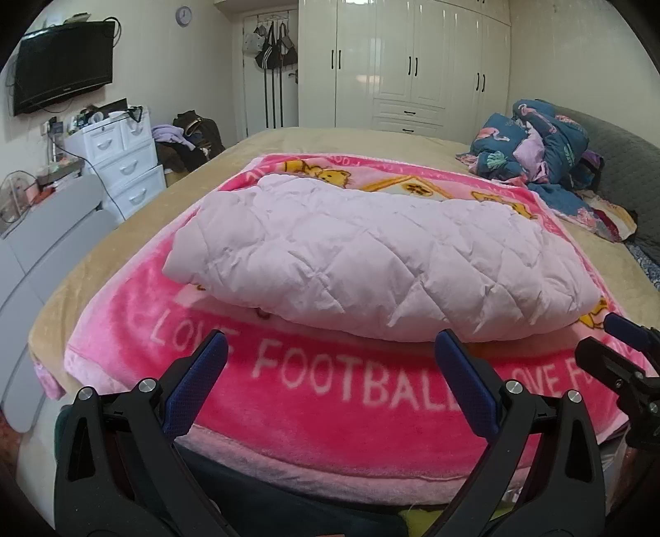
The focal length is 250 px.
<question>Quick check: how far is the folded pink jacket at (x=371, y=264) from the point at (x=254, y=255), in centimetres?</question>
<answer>approx. 10.8cm</answer>
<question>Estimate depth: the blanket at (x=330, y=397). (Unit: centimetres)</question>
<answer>approx. 21.8cm</answer>
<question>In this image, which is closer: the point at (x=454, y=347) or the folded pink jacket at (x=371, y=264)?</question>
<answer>the point at (x=454, y=347)</answer>
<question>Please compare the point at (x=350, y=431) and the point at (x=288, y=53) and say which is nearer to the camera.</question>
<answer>the point at (x=350, y=431)</answer>
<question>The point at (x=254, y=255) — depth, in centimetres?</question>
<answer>approx. 22.9cm</answer>
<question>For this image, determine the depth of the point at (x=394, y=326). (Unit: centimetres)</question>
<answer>approx. 23.1cm</answer>
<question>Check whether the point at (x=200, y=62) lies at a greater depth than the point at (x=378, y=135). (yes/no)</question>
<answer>yes</answer>
